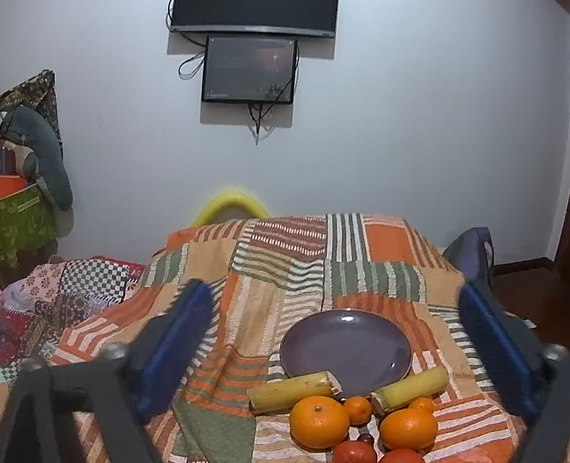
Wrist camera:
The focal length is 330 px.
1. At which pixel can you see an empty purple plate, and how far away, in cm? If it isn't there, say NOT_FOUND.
(x=345, y=349), 49 centimetres
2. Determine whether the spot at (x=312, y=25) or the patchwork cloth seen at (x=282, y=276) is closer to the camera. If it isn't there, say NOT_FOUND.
patchwork cloth seen at (x=282, y=276)
